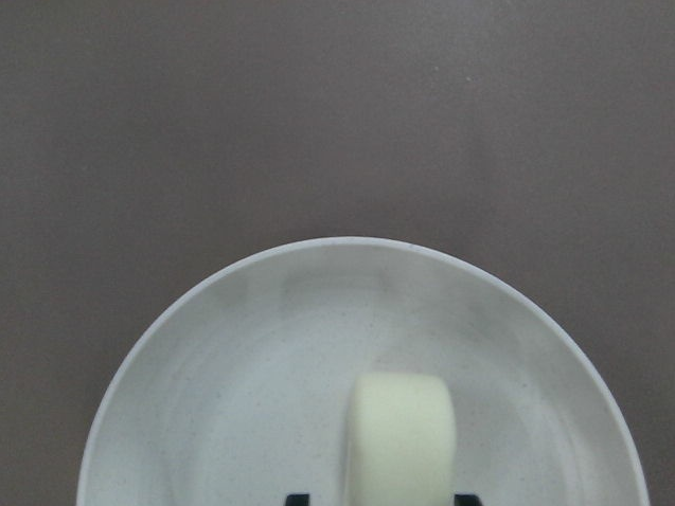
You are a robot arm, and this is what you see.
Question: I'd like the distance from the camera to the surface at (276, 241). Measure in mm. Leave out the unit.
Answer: 210

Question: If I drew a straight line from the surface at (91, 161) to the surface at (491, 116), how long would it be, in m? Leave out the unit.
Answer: 0.18

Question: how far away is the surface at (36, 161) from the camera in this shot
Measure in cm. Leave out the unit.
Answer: 23

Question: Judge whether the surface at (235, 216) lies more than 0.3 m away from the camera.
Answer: Nope

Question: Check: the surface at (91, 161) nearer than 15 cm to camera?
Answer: Nope

